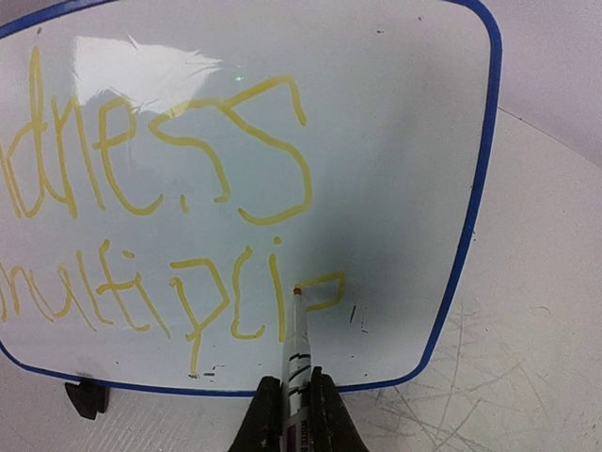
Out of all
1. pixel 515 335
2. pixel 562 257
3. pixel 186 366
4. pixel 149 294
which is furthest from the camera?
pixel 562 257

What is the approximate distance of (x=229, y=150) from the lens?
0.359 ft

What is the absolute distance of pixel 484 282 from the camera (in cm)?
24.6

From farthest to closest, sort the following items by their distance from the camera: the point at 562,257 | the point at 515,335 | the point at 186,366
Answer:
the point at 562,257 > the point at 515,335 > the point at 186,366

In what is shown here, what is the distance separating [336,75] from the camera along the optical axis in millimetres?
98

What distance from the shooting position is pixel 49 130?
10.0 centimetres

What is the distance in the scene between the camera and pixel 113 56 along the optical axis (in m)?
0.09

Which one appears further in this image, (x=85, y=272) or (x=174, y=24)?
(x=85, y=272)

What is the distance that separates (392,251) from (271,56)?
8.9 cm

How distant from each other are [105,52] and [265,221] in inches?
3.45

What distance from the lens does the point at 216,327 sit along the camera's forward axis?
14.7 cm

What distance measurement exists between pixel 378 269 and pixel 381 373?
7.3 cm

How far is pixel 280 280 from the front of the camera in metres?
0.14

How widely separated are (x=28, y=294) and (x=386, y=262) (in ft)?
0.62

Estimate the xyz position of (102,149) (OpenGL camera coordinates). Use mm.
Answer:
(-73, 30, -106)

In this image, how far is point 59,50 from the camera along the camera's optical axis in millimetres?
86

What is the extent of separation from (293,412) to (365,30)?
115 millimetres

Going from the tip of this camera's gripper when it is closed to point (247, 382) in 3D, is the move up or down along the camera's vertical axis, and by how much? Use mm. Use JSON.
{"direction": "down", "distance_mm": 36}

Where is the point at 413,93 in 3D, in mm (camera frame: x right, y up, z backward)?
(41, 46, -101)

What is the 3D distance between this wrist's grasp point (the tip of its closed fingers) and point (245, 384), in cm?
8.7

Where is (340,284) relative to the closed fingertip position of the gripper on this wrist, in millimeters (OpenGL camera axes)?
(18, 26, -43)

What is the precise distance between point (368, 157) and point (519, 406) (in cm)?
23.7

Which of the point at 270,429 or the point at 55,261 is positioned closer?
the point at 270,429

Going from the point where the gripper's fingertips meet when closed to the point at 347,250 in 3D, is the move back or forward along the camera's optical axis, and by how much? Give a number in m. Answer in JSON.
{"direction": "forward", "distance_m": 0.036}

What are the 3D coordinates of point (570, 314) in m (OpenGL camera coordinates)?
(0.268, -0.084, -0.228)

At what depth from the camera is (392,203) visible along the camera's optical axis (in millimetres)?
120

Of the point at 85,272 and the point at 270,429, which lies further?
the point at 85,272
